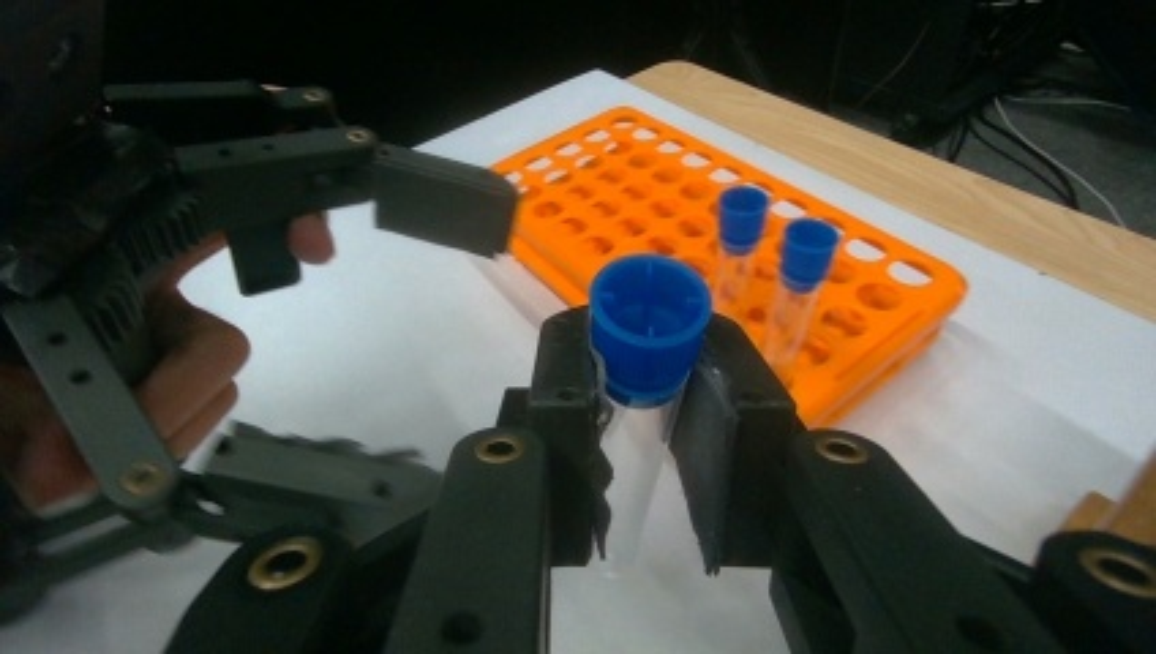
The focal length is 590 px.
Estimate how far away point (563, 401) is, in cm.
7.3
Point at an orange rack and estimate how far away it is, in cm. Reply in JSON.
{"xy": [620, 183], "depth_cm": 33.5}
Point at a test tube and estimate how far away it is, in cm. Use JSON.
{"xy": [647, 290], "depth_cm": 7.3}
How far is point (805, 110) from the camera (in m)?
0.501
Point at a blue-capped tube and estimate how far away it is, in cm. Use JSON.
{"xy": [745, 200], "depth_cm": 19.2}
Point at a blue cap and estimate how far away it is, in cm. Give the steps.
Location: (813, 238)
Edge pixels: (796, 291), (817, 218)
Size in the image = √((817 - 796)² + (291 - 218)²) = 76 px
Physical size ≈ 2.3 cm
Distance from the camera = focal length · physical size / size in the image = 590 · 2.3 / 76 = 17.9 cm
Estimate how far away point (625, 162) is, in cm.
35.0
